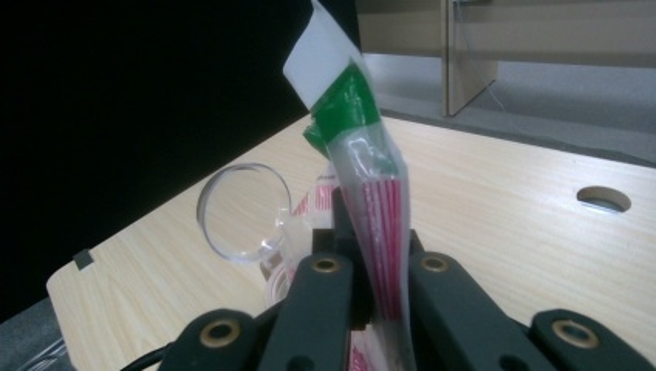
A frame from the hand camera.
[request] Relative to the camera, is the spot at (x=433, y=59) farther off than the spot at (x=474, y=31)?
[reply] yes
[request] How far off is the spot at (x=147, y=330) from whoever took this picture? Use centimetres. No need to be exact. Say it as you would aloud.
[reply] thirty-eight centimetres
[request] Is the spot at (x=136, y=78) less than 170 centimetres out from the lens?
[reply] yes
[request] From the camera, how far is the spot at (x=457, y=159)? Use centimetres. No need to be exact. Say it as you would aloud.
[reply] fifty centimetres
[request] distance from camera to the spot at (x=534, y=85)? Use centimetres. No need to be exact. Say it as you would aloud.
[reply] one hundred seventy-eight centimetres
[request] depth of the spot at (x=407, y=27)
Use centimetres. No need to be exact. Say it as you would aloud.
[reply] one hundred sixty-eight centimetres
